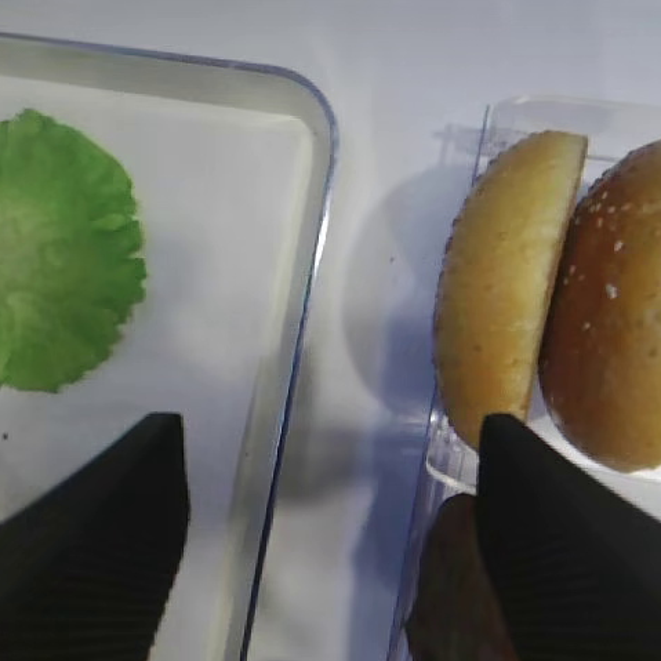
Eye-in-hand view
Along the direction of approach, how far does the lettuce at (20,265) lie ahead of the tips? Approx. 6.8 inches
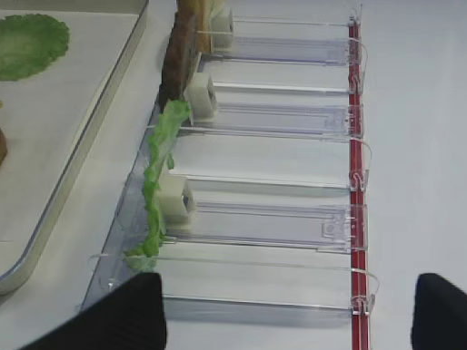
Along the direction of approach, how far does the red strip at (361,325) lie ahead of the tips? Approx. 5.4 inches
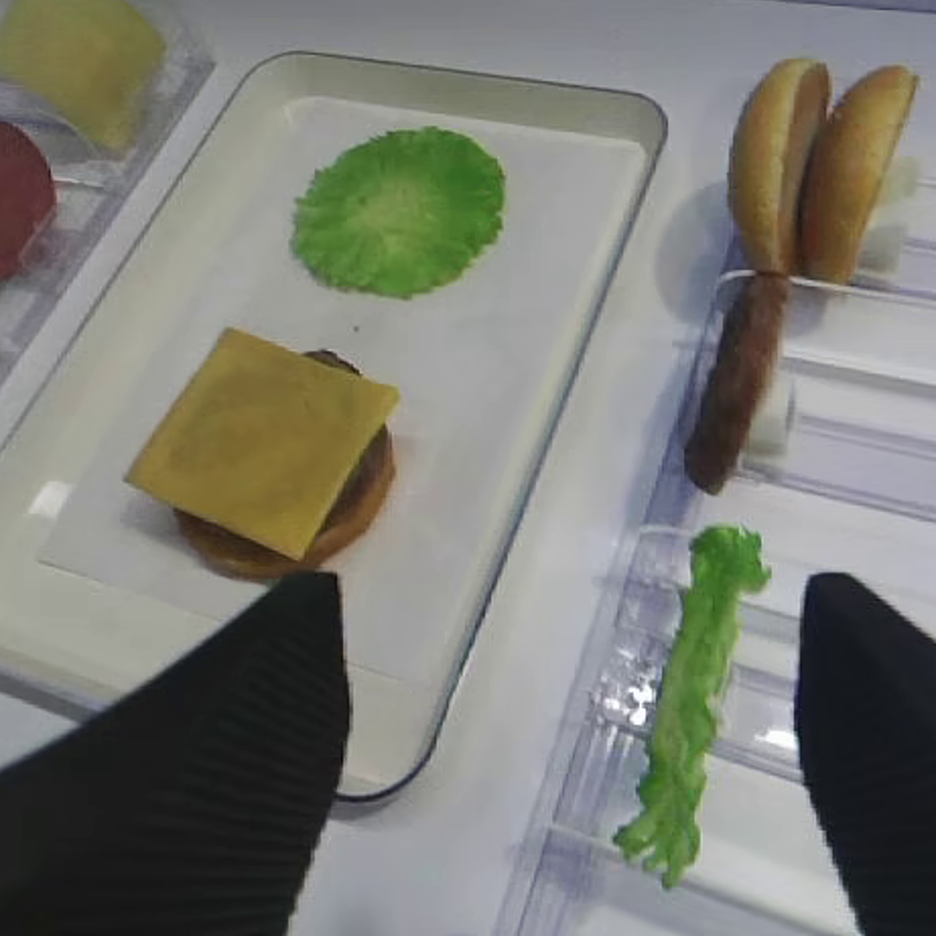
Along the direction of approach, how far does the lettuce leaf at (662,835) lie ahead of the tips? Approx. 5.2 inches
